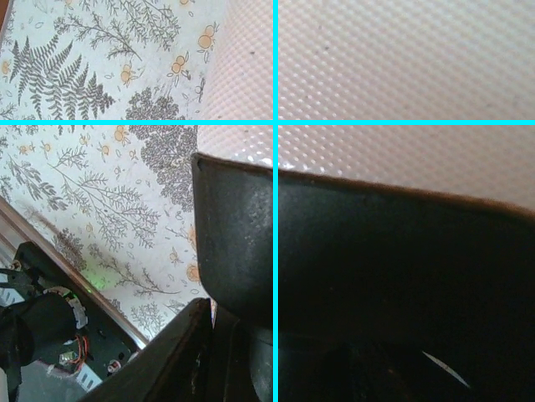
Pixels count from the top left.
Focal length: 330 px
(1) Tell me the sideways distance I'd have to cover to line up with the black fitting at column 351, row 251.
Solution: 1.0cm right.
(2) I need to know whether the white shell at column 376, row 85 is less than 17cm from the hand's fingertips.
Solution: Yep.
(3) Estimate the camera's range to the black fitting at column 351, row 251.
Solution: 4.7cm.
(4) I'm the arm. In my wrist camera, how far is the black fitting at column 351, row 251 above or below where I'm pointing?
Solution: 4.5cm up.
